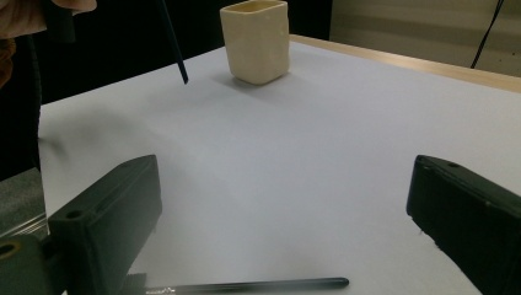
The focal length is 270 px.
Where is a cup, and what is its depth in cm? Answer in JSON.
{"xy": [257, 41], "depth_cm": 38.0}
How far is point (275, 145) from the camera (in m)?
0.300
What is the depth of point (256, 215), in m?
0.226
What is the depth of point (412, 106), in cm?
33.0
